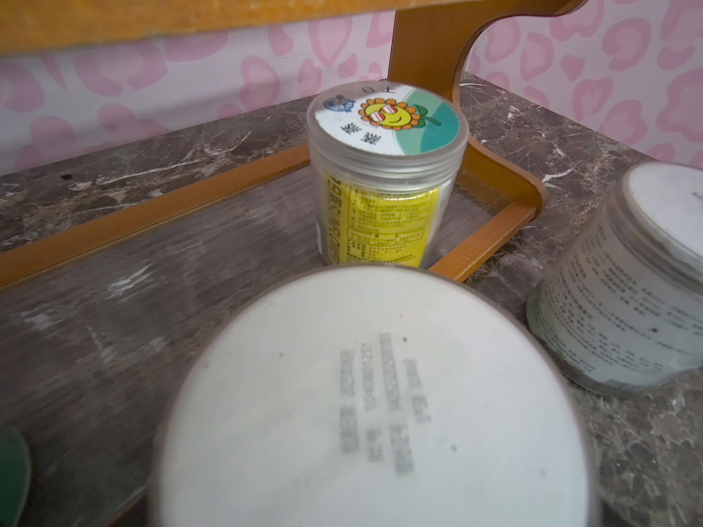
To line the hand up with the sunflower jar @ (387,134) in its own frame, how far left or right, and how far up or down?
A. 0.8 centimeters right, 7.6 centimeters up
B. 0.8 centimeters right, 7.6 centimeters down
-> A
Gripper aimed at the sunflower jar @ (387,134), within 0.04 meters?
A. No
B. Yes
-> A
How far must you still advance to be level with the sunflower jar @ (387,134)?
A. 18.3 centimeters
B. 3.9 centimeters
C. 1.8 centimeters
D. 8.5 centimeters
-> D
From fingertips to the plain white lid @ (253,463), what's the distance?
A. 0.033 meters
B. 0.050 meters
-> B
